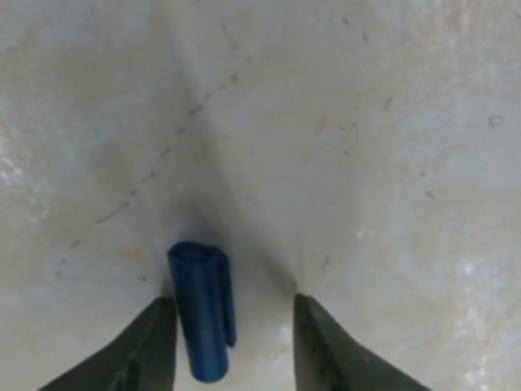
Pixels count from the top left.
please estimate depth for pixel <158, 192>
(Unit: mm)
134 mm
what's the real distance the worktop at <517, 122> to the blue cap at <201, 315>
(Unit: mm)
90 mm
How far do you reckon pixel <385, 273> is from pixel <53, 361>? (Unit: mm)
97 mm
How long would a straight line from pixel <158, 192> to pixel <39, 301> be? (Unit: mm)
46 mm
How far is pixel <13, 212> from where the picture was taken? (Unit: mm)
132 mm
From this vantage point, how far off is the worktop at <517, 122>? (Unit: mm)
136 mm
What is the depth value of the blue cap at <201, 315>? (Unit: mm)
141 mm
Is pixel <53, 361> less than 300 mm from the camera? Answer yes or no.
Yes
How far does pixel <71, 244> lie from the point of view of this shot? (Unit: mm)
138 mm
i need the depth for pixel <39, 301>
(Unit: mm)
145 mm
